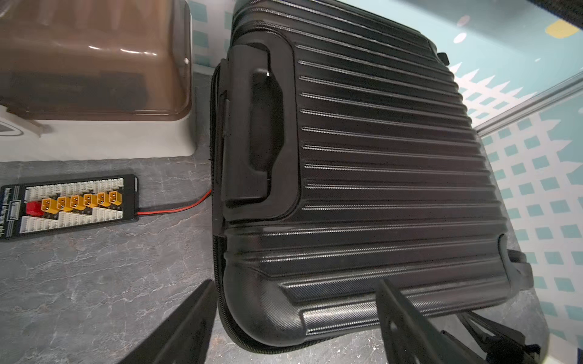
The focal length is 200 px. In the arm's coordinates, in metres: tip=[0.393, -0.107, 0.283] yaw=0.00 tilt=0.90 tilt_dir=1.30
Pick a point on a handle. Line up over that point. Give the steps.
Handle: pixel (239, 127)
Going straight down, the gripper lands at: (262, 282)
Gap right in the picture ≈ -0.030 m
Gap up in the picture ≈ 0.127 m
Picture right, in the arm's axes = (cos(yaw), sin(yaw)) = (cos(0.00), sin(0.00)) = (1.000, 0.000)
Picture up, in the arm's axes = (-sin(yaw), cos(yaw)) = (0.000, 1.000)
Move = gap right * picture right + gap up * picture up = -0.030 * (1.000, 0.000) + 0.127 * (0.000, 1.000) = (-0.030, 0.127) m
Goal = tip + move = (0.393, -0.107) + (-0.030, 0.127) = (0.363, 0.020) m
Length of the move = sqrt((-0.030)^2 + 0.127^2) = 0.130 m
Lined up before moving (within 0.02 m)? 0.130 >= 0.02, so no
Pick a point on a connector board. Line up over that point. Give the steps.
Connector board: pixel (69, 205)
Going straight down, the gripper lands at: (262, 282)
Gap right in the picture ≈ -0.233 m
Gap up in the picture ≈ 0.081 m
Picture right, in the arm's axes = (cos(yaw), sin(yaw)) = (cos(0.00), sin(0.00)) = (1.000, 0.000)
Picture up, in the arm's axes = (-sin(yaw), cos(yaw)) = (0.000, 1.000)
Move = gap right * picture right + gap up * picture up = -0.233 * (1.000, 0.000) + 0.081 * (0.000, 1.000) = (-0.233, 0.081) m
Goal = tip + move = (0.393, -0.107) + (-0.233, 0.081) = (0.160, -0.026) m
Length of the move = sqrt((-0.233)^2 + 0.081^2) = 0.247 m
Lined up before moving (within 0.02 m)? 0.247 >= 0.02, so no
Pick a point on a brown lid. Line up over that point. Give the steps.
Brown lid: pixel (94, 62)
Going straight down, the gripper lands at: (262, 282)
Gap right in the picture ≈ -0.152 m
Gap up in the picture ≈ 0.158 m
Picture right, in the arm's axes = (cos(yaw), sin(yaw)) = (cos(0.00), sin(0.00)) = (1.000, 0.000)
Picture up, in the arm's axes = (-sin(yaw), cos(yaw)) = (0.000, 1.000)
Move = gap right * picture right + gap up * picture up = -0.152 * (1.000, 0.000) + 0.158 * (0.000, 1.000) = (-0.152, 0.158) m
Goal = tip + move = (0.393, -0.107) + (-0.152, 0.158) = (0.241, 0.051) m
Length of the move = sqrt((-0.152)^2 + 0.158^2) = 0.219 m
Lined up before moving (within 0.02 m)? 0.219 >= 0.02, so no
